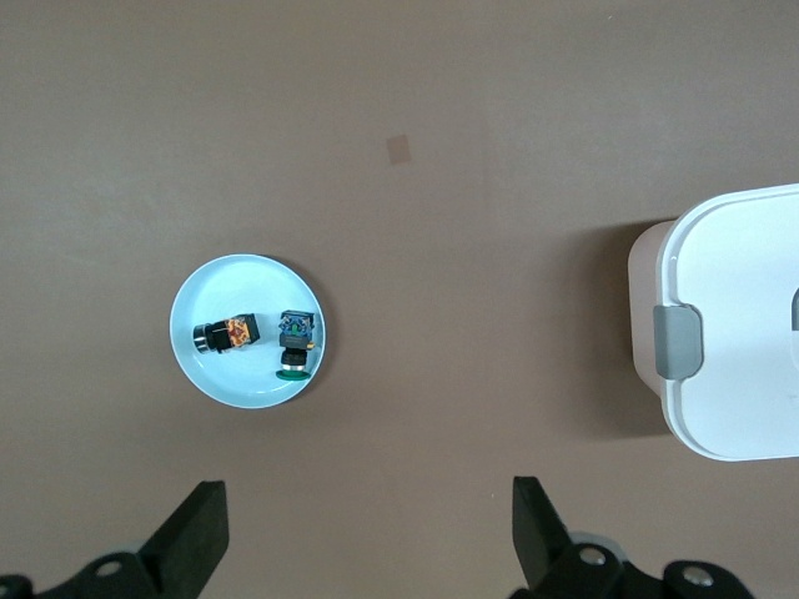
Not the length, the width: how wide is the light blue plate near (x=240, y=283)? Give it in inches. 7.3 inches.
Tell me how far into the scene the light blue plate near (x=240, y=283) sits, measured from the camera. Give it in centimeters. 57.4 centimeters.
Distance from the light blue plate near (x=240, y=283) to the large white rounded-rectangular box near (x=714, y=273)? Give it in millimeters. 484 millimeters.
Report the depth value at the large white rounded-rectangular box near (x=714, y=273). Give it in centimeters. 39.5 centimeters.
